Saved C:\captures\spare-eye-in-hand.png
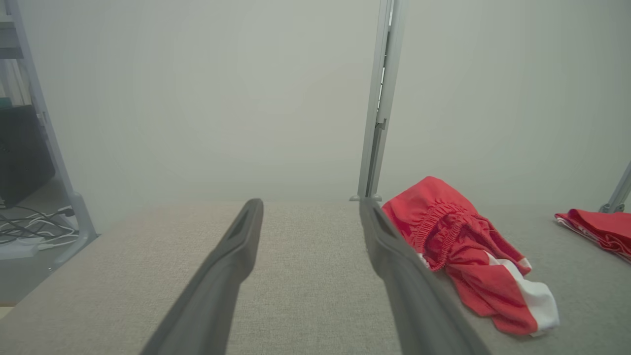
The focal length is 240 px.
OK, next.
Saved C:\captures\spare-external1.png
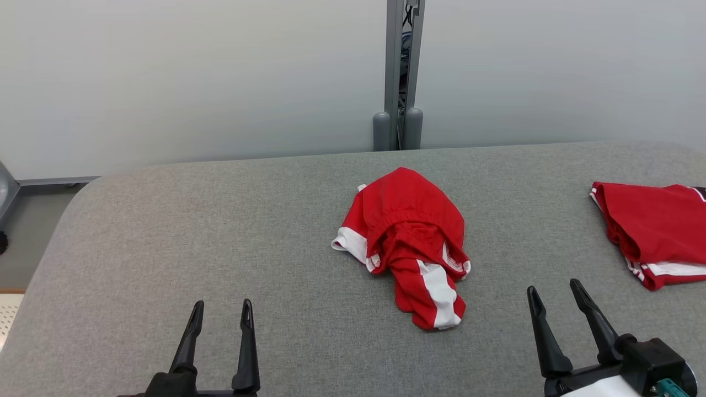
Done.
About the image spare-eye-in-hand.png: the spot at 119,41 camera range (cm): 61.7
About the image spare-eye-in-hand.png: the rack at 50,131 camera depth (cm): 69.3
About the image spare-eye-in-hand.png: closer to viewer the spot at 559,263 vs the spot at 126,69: spot at 559,263
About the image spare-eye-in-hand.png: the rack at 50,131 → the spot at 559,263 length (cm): 124.5
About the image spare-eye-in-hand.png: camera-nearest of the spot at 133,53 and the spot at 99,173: spot at 133,53
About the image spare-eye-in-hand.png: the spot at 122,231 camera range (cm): 38.5
